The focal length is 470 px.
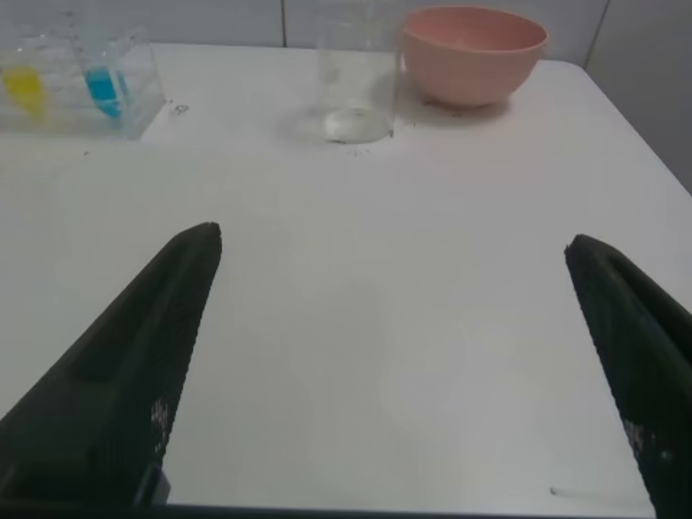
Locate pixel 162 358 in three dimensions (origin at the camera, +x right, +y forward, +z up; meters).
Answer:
(-0.034, 0.088, -0.019)

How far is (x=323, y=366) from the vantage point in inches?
10.03

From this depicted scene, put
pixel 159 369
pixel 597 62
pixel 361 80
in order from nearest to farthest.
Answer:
1. pixel 159 369
2. pixel 361 80
3. pixel 597 62

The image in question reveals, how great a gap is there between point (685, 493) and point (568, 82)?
1.920 feet

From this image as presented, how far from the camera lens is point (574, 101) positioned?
1.701 ft

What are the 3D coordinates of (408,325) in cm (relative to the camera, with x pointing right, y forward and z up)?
(3.7, 27.8, -3.9)

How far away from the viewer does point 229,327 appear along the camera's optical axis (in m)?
0.273

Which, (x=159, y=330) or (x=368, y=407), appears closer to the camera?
(x=159, y=330)

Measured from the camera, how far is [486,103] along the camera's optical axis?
0.471 m

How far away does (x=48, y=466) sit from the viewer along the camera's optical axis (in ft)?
0.206

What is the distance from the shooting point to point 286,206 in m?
0.362

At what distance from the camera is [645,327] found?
87mm

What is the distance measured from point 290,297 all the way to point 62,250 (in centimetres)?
16.4

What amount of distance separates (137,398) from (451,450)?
179 millimetres

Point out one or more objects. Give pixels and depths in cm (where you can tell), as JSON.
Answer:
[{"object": "beaker", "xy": [358, 75]}, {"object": "pink bowl", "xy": [475, 52], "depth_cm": 41.5}]

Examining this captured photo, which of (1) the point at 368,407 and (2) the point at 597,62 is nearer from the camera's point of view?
(1) the point at 368,407

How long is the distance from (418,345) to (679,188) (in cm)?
29.7

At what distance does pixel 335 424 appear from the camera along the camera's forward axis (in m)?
0.229
